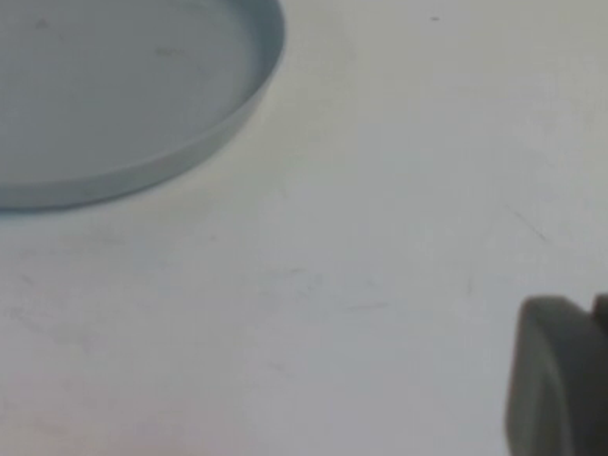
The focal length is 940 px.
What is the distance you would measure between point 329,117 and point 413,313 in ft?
0.319

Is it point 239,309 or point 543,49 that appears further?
point 543,49

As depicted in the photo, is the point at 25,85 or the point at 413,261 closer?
the point at 413,261

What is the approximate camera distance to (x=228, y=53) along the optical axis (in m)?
0.379

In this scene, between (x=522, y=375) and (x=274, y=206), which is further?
(x=274, y=206)

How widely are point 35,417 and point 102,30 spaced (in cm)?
19.0

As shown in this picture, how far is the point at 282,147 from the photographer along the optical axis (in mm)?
344

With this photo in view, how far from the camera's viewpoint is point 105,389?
0.867ft

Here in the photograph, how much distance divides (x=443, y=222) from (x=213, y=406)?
105 millimetres

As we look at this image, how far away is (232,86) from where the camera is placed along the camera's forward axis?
1.191 feet

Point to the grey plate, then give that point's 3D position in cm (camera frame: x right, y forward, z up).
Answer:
(46, 66), at (-10.4, 36.9, 6.5)

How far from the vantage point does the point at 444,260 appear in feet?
1.010

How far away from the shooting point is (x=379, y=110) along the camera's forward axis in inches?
14.26

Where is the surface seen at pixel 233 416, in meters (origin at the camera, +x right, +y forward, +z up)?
(-0.019, 0.261, -0.052)

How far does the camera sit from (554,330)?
0.109m

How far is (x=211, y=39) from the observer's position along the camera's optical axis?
1.266ft

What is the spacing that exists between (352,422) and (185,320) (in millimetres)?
59

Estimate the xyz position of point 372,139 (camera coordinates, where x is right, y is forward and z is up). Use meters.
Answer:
(0.025, 0.349, 0.033)
